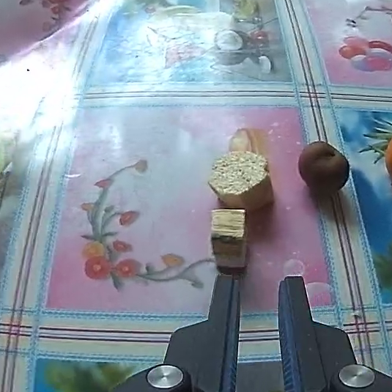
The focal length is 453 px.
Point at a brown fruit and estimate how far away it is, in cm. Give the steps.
Pixel: (323, 166)
Edge pixels: (311, 143), (337, 195)
Apparent span = √((337 - 311)² + (195 - 143)²) = 58 px
Physical span ≈ 2.8 cm
Distance from the camera = focal length × physical span / apparent span = 453 × 2.8 / 58 = 21.9 cm
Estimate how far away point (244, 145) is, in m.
0.242
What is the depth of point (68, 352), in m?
0.165
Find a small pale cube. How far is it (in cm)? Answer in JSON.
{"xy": [227, 233], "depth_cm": 18.2}
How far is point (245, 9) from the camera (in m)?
0.325
